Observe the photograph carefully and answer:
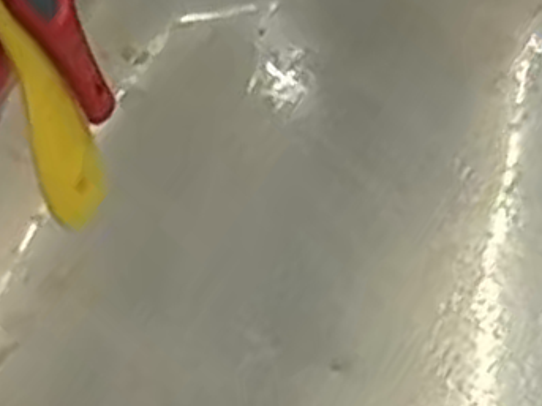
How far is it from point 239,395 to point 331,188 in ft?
0.584

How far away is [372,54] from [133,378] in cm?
31.9

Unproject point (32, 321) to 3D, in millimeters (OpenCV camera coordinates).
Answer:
(-131, 65, 637)

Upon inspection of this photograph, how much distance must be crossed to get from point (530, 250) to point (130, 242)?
23.0 centimetres

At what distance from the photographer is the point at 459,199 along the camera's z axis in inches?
27.02

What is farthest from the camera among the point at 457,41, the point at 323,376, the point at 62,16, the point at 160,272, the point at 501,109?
the point at 457,41

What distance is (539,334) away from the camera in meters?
0.616

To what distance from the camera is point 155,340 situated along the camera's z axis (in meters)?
0.614

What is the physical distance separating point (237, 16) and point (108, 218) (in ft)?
0.719

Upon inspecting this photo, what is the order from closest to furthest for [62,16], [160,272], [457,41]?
[62,16] → [160,272] → [457,41]

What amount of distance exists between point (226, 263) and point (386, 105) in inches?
7.21

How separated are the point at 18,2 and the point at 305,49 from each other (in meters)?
0.396

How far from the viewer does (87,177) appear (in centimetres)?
46.8

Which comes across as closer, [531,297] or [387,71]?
[531,297]

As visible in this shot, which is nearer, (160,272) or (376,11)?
(160,272)

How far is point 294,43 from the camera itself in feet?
2.704

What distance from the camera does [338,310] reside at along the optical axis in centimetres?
62.6

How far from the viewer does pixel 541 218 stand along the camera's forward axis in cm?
68.4

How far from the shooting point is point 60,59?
462 mm

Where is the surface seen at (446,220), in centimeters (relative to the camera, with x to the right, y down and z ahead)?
(10.2, 1.0, 67.6)

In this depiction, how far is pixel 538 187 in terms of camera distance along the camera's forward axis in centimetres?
70.4

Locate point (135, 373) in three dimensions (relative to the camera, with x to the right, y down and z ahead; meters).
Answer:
(-0.070, 0.088, 0.597)

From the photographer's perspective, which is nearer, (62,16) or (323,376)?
(62,16)
